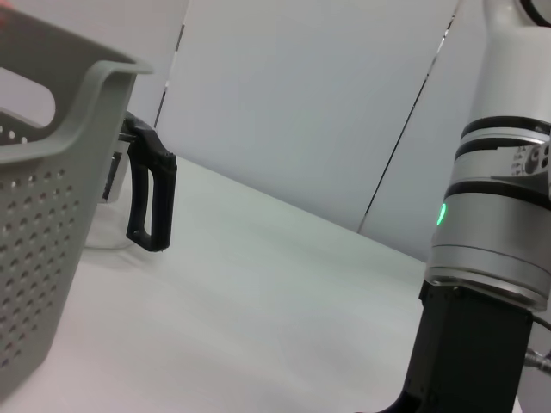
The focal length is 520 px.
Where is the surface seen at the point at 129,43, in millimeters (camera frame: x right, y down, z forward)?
(-213, -254, 803)

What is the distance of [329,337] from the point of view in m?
0.482

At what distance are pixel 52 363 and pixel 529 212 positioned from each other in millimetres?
287

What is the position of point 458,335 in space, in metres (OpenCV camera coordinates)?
(0.093, 0.062, 0.261)

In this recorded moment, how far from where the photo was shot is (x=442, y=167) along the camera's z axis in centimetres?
80.3

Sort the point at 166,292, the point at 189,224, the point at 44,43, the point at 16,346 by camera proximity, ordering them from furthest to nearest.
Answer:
the point at 189,224
the point at 166,292
the point at 44,43
the point at 16,346

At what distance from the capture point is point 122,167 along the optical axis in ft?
1.613

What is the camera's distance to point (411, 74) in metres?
0.784

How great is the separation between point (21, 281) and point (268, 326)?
253 millimetres

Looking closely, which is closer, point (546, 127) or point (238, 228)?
point (546, 127)

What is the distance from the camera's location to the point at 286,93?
0.830 m

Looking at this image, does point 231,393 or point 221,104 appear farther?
point 221,104

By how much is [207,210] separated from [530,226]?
0.466m

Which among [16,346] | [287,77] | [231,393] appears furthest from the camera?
[287,77]

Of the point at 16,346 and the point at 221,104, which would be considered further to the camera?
the point at 221,104

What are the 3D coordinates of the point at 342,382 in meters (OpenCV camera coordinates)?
(0.058, 0.138, 0.422)

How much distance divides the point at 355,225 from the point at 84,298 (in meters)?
0.536

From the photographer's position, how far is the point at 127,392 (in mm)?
325

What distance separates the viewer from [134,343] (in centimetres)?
37.1

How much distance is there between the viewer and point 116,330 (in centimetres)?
37.8

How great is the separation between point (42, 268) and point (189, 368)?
0.147 metres

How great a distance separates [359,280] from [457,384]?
0.388 meters

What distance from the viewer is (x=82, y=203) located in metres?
0.271
